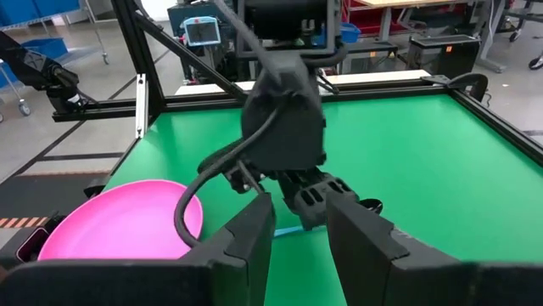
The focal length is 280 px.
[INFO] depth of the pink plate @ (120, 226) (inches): 15.2
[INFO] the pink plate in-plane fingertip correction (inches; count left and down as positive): 8.9, 6.9
